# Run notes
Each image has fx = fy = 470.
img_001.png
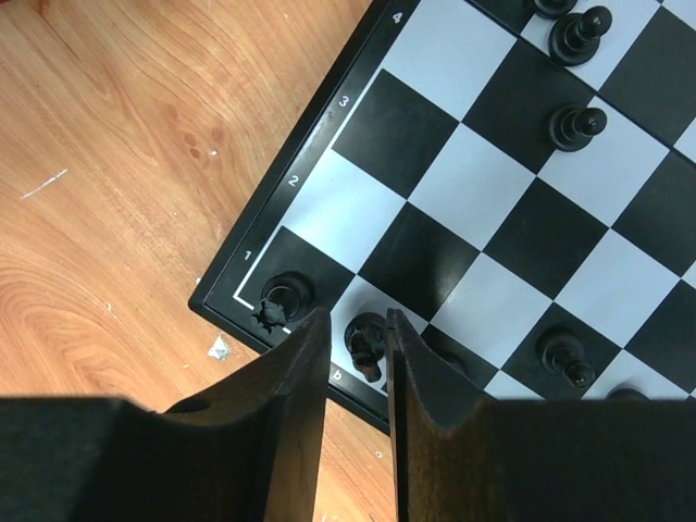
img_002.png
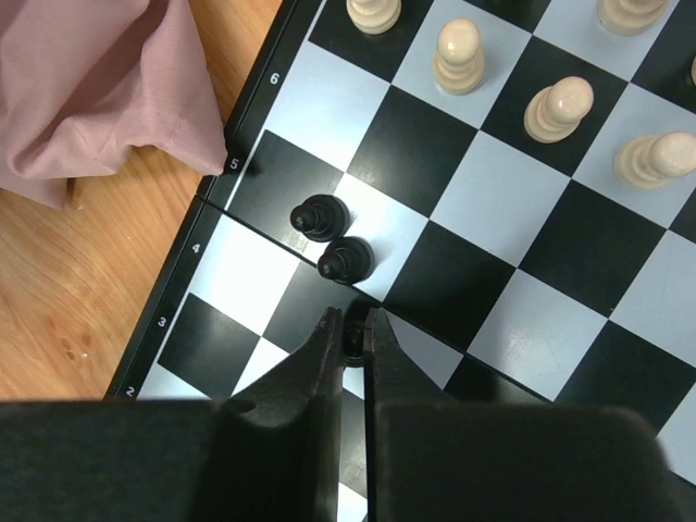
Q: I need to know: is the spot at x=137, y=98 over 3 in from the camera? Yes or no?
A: Yes.
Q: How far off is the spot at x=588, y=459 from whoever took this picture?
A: Approximately 1.2 in.
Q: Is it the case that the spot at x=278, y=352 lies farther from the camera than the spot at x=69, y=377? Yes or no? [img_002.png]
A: No.
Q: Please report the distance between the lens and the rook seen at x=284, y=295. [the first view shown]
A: Approximately 6.4 in.
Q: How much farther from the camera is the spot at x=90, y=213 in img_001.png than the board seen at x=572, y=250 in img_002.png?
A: 2.0 in.
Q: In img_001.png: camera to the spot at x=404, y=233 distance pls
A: Approximately 6.4 in.
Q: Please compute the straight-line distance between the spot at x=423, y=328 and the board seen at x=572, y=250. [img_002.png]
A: Approximately 2.1 in.
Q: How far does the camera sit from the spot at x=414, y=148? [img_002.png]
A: Approximately 5.8 in.
